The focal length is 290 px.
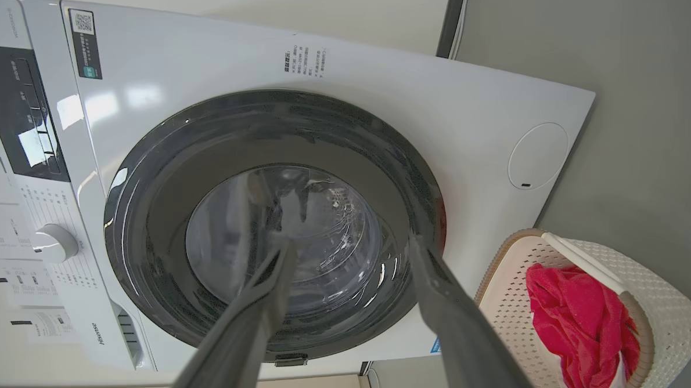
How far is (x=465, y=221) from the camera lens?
45.8 centimetres

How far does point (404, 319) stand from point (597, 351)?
0.31m

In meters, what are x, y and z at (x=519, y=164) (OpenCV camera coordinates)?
(0.260, -0.044, 0.421)

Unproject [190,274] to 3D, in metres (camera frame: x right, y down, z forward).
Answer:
(-0.231, 0.121, 0.423)

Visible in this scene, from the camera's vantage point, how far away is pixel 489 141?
39.7cm

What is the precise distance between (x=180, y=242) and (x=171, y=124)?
0.17 meters

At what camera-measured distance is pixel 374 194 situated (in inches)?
14.22

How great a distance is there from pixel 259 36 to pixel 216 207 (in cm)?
23.6

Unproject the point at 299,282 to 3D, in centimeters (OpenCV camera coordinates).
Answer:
(-8.5, 16.4, 52.7)

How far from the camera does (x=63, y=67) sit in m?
0.31

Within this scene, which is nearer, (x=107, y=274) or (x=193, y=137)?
(x=193, y=137)

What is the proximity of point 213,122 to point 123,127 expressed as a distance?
0.408ft

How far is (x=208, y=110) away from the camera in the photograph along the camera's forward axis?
30.1 cm

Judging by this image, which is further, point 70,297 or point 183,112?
point 70,297

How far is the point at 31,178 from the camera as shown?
0.36 metres

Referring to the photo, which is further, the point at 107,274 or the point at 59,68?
the point at 107,274

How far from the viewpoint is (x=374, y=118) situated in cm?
31.9

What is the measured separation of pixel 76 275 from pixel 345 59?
52.6 cm

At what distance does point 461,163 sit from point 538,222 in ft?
0.68

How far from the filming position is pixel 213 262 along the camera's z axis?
449mm

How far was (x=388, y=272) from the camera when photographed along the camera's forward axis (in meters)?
0.48
